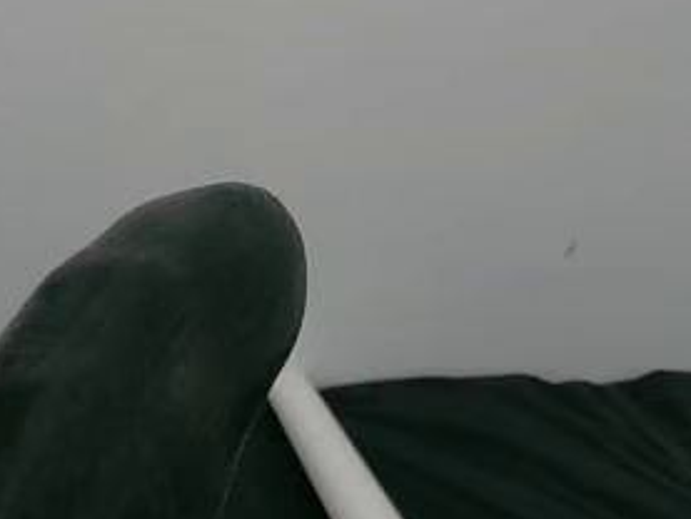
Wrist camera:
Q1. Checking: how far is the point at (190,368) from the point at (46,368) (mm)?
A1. About 10 mm

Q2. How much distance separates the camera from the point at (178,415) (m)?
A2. About 0.073 m

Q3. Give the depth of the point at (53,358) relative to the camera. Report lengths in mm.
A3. About 71 mm

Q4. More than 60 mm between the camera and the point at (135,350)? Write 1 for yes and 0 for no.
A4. 1

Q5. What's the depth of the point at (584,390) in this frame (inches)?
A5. About 28.7 in

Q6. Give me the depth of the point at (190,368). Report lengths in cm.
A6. About 7.6 cm

